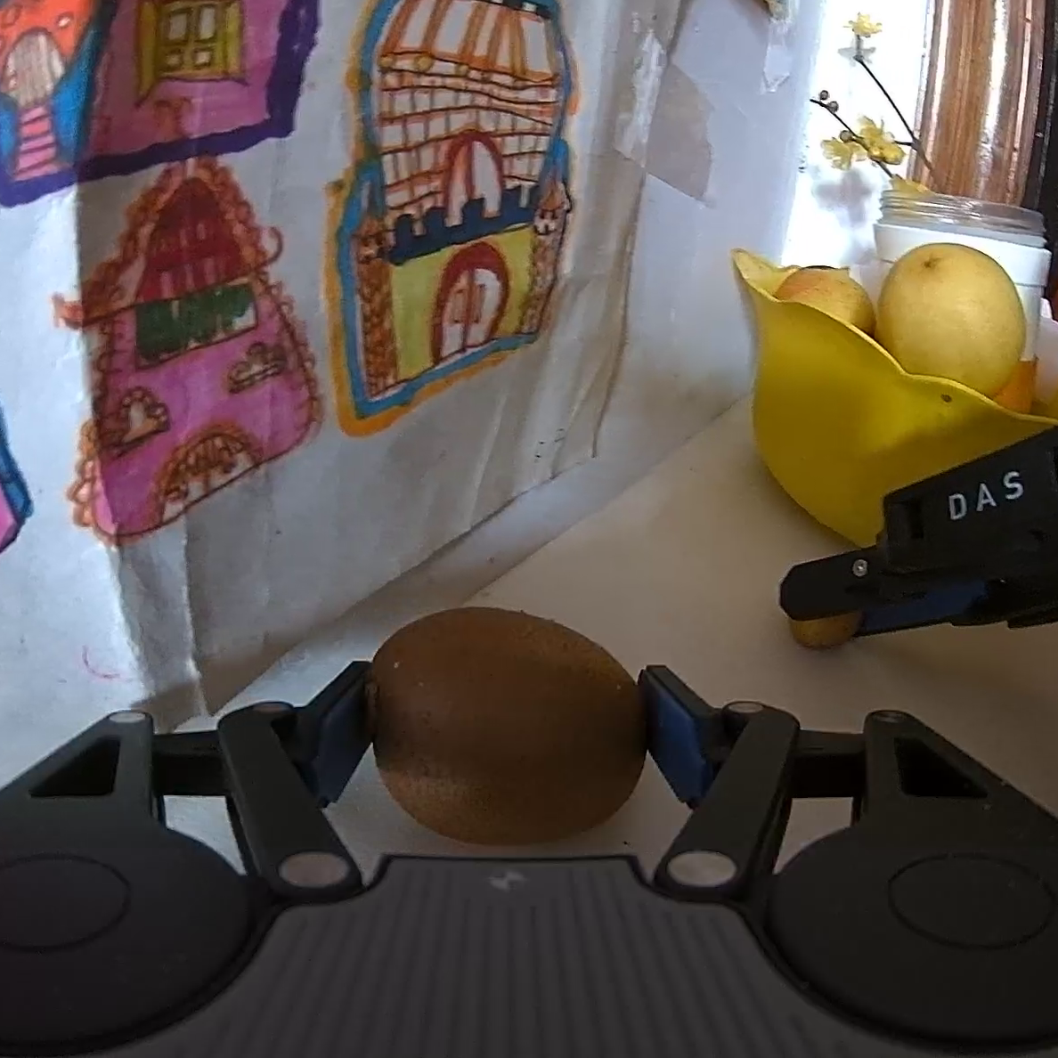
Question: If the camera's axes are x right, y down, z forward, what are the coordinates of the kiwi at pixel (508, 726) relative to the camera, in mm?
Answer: (0, 39, 118)

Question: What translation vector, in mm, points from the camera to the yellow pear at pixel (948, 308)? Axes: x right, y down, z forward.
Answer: (139, -65, 166)

